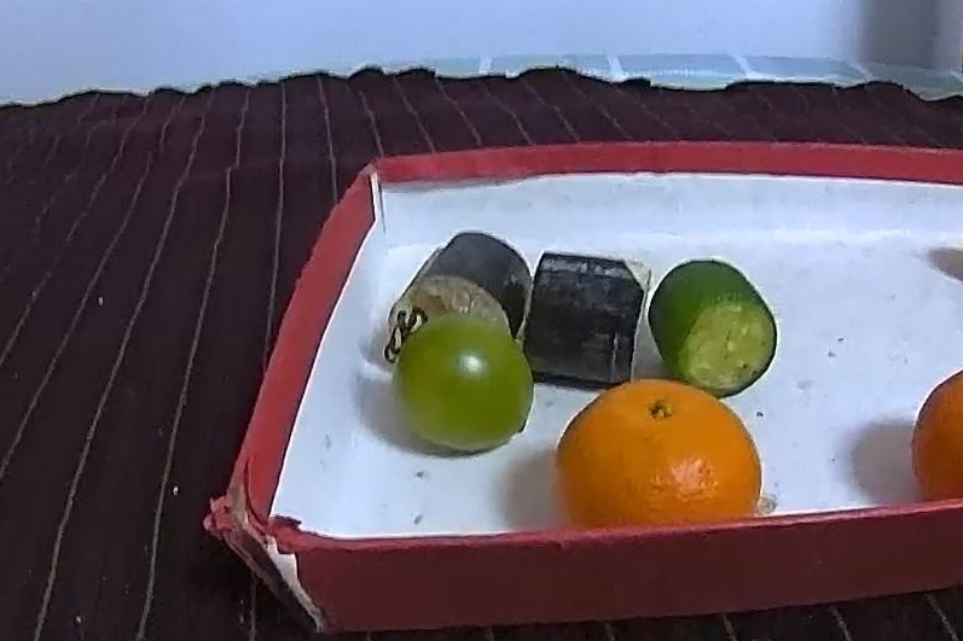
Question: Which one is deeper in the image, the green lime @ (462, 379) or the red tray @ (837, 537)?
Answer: Probably the green lime.

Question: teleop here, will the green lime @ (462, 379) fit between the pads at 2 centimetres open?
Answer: nope

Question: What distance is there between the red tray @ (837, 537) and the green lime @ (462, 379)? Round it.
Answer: ~10 centimetres

